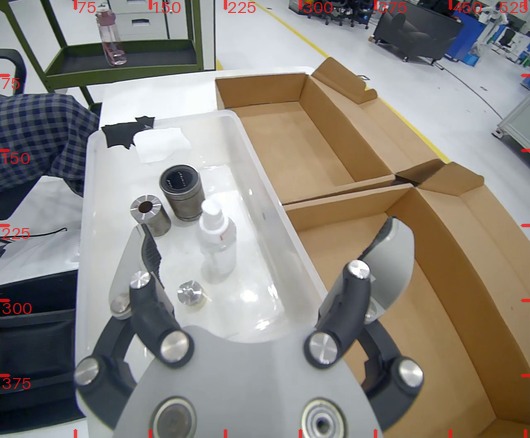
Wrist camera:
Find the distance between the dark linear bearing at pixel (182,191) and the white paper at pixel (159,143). About 100 mm
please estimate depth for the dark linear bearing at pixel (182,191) About 243 mm
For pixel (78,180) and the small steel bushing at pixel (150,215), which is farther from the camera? Pixel (78,180)
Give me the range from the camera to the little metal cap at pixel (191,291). About 205 mm
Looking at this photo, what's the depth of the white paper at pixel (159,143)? About 284 mm
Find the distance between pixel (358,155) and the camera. About 350 mm
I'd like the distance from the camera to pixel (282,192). About 341 mm
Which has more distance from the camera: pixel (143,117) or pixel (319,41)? Pixel (319,41)
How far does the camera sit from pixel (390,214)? About 328 mm
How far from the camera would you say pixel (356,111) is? About 452 mm
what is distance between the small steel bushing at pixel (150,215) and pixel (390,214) About 368 mm
